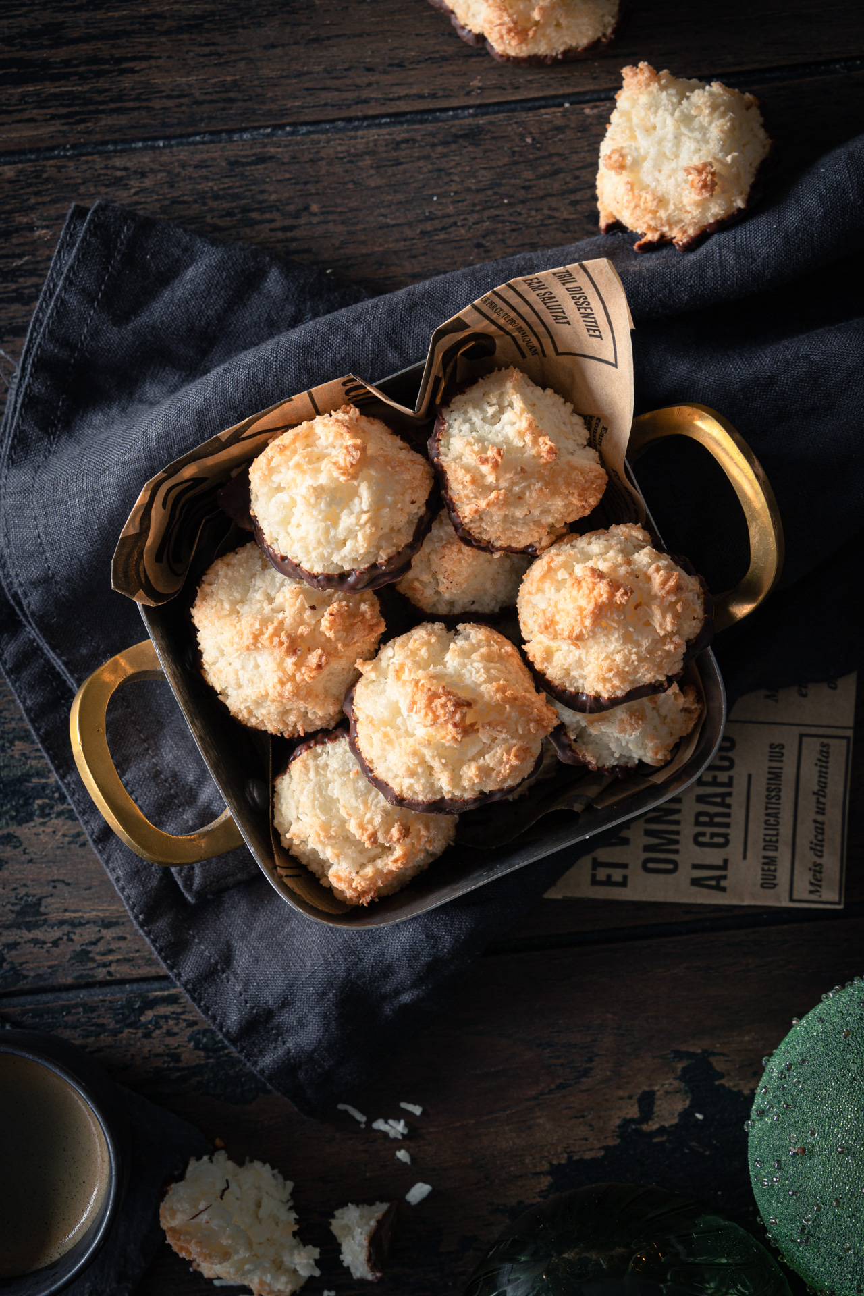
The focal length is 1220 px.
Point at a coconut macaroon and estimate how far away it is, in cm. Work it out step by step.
Position in the image: (447, 718)
Edge pixels: (352, 729), (551, 708)
Span in pixels = √((551 - 352)² + (729 - 708)²) = 200 px
Physical span ≈ 5.0 cm
Distance = focal length × physical span / span in pixels = 1220 × 5.0 / 200 = 30.5 cm
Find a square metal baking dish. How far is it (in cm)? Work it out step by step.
Position in the image: (253, 749)
Edge pixels: (113, 827), (776, 578)
Span in pixels = √((776 - 113)² + (827 - 578)²) = 708 px
Physical span ≈ 18.6 cm
Distance = focal length × physical span / span in pixels = 1220 × 18.6 / 708 = 32.1 cm
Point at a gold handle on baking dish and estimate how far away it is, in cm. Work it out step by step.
Position in the image: (741, 485)
Edge pixels: (684, 407), (769, 591)
Span in pixels = √((769 - 684)² + (591 - 407)²) = 203 px
Physical span ≈ 5.1 cm
Distance = focal length × physical span / span in pixels = 1220 × 5.1 / 203 = 30.7 cm
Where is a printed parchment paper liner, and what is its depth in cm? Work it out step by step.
Position in the image: (464, 347)
Edge pixels: (153, 607), (624, 301)
Span in pixels = √((624 - 153)² + (607 - 301)²) = 562 px
Physical span ≈ 14.3 cm
Distance = focal length × physical span / span in pixels = 1220 × 14.3 / 562 = 31.0 cm
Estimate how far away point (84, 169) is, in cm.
37.9
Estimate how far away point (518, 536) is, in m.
0.310
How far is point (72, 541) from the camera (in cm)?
35.8
